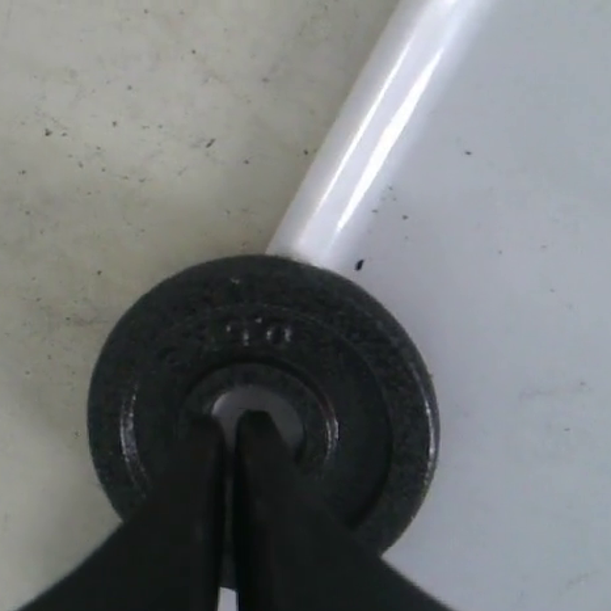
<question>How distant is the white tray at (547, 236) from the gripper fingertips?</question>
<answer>10.1cm</answer>
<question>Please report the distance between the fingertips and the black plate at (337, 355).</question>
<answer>5.2cm</answer>
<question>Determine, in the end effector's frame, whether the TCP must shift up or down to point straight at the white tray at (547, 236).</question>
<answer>up</answer>
